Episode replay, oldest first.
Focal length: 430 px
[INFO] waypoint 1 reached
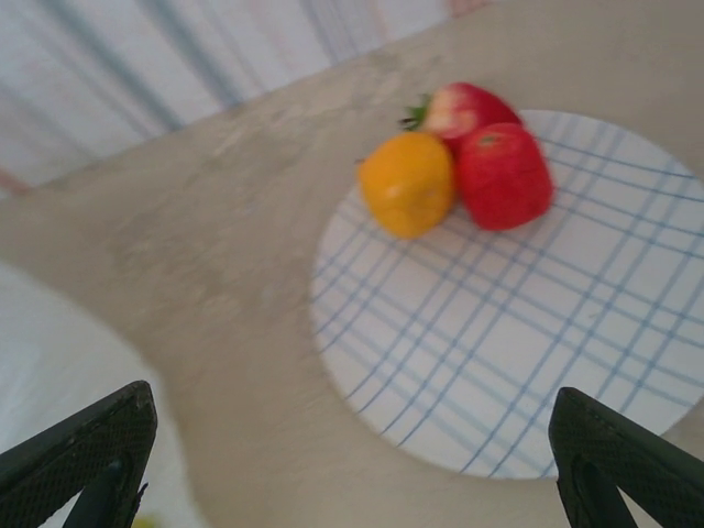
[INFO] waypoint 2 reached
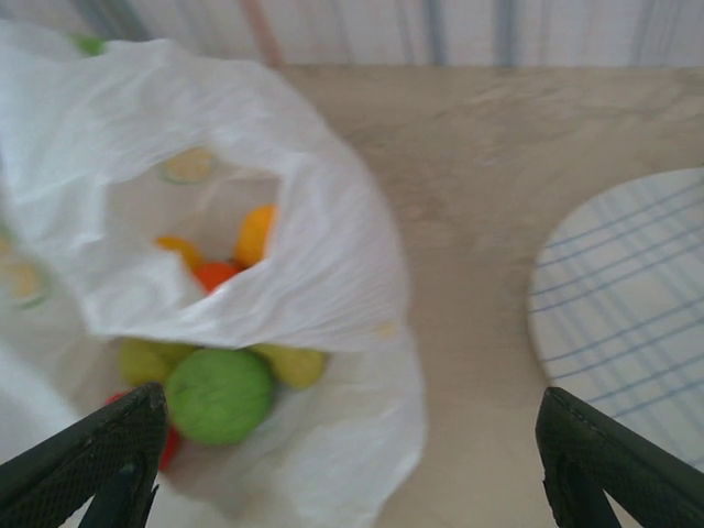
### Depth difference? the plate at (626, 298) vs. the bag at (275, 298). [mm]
111mm

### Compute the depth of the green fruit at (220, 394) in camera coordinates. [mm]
292mm

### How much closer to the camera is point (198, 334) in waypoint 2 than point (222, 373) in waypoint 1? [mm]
148mm

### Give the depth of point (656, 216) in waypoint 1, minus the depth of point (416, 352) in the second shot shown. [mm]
-71mm

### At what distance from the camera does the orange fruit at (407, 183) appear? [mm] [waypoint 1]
266mm

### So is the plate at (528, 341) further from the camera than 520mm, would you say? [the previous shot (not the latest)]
No

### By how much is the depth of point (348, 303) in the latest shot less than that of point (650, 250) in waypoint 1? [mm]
48mm

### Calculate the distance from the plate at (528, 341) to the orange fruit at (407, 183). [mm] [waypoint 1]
119mm

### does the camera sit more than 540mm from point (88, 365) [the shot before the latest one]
No

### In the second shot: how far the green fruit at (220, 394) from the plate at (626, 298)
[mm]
288mm

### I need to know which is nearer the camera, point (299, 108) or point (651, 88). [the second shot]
Point (299, 108)

